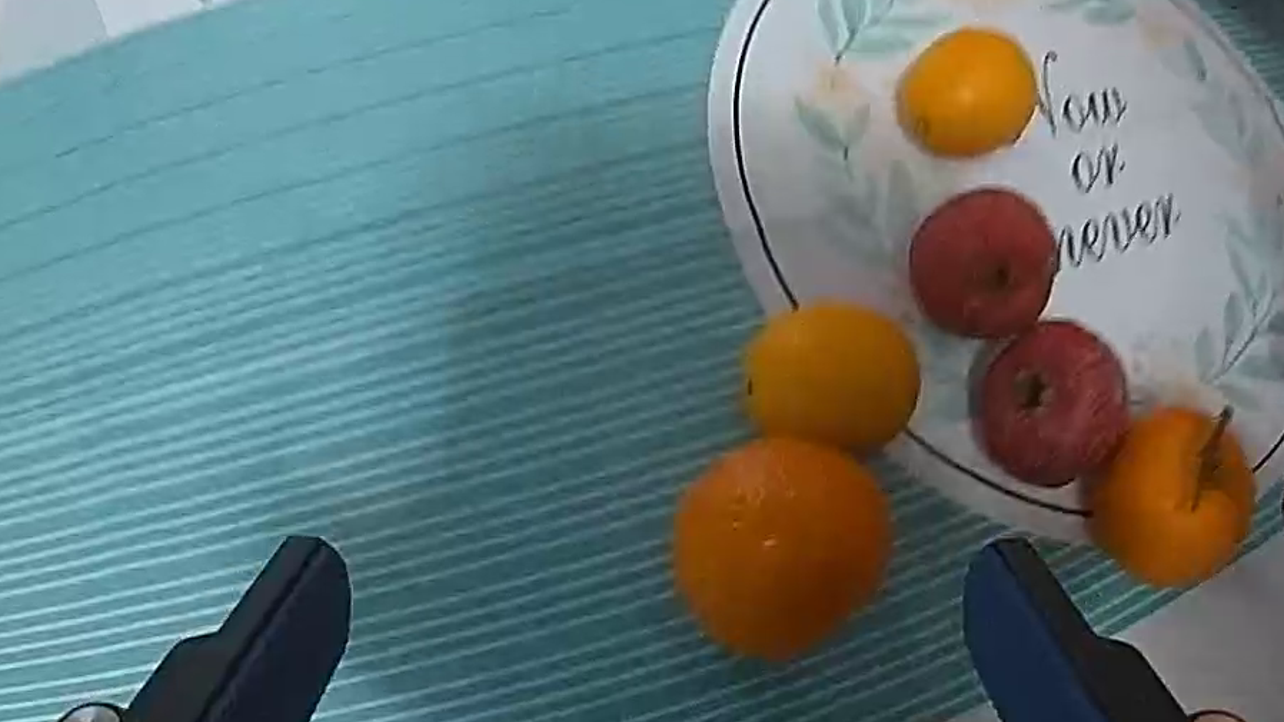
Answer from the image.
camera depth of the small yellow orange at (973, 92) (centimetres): 19.5
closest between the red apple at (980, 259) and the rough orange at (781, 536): rough orange
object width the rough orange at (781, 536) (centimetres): 3.9
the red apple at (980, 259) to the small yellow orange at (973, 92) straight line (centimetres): 4.7
